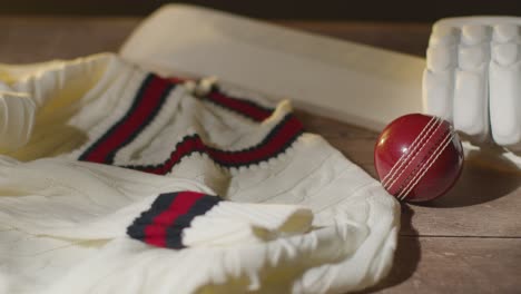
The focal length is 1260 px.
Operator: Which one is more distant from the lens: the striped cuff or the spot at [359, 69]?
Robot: spot at [359, 69]
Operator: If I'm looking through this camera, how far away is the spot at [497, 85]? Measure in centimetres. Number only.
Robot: 105.5
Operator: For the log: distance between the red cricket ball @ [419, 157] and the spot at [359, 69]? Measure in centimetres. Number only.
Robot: 31.1
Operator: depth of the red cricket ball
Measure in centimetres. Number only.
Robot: 101.0
